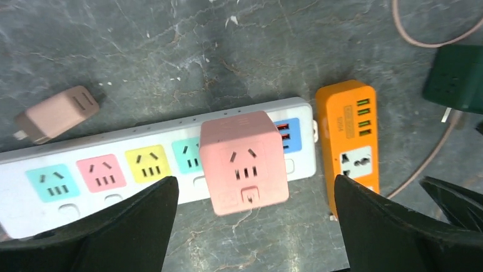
(1) In the direction the fingers point, how far is the pink cube socket adapter at x=240, y=138 ahead of the jaws? Answer in a sentence.
Solution: In the gripper's forward direction, the gap from the tips to the pink cube socket adapter at x=240, y=138 measures 4.3 cm.
(2) Robot, is the white power strip under 40 cm from your finger tips? Write 1 for yes and 0 for no.
Solution: 1
(3) Looking down the gripper's axis, how far ahead of the tips is the orange socket block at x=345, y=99? Answer in a sentence.
Solution: The approach-axis offset between the TCP and the orange socket block is 11.2 cm.
(4) Work out how far left or right the green adapter at x=472, y=82 is from the claw. Answer in a sentence.
Solution: To line the gripper up with the green adapter at x=472, y=82, it needs to move 19.2 cm to the right.
(5) What distance along the pointing axis separates the jaws from the green adapter at x=472, y=82? Answer in a sentence.
Solution: Depth-wise, along the approach, the green adapter at x=472, y=82 lies in front of the fingers by 11.4 cm.
(6) Measure the sideways offset of the pink cube socket adapter at x=240, y=138 from the jaws. Answer in a sentence.
Solution: The left-right offset of the pink cube socket adapter at x=240, y=138 with respect to the end effector is 1.0 cm to the left.
